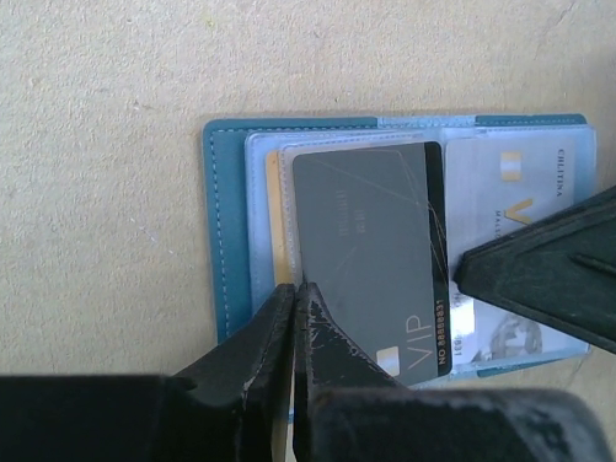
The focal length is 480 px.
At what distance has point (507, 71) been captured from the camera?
189 mm

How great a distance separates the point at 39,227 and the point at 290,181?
7.3 cm

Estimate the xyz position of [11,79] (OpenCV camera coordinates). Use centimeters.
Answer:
(-8.0, -4.1, 12.8)

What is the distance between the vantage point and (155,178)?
0.145m

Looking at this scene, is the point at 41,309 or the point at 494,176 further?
the point at 494,176

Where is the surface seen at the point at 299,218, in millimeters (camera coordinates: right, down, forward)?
(-3, -4, 151)

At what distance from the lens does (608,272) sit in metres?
0.146

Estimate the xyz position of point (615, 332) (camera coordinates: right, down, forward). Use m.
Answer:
(0.097, 0.032, 0.147)

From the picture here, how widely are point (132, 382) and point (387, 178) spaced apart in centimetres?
13.4

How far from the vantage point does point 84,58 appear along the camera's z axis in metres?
0.134

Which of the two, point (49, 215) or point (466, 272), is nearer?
point (49, 215)

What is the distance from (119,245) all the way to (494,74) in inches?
6.03

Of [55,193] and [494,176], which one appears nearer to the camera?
[55,193]

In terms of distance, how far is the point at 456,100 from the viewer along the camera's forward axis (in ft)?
0.594

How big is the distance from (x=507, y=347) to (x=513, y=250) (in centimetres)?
5.3

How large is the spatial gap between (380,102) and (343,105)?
0.048 feet

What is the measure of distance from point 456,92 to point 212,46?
9.4 centimetres

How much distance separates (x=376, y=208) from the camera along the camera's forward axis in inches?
6.25

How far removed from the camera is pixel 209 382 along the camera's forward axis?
7.5cm

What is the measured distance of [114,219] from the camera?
0.465 ft

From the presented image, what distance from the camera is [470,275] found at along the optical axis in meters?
0.160
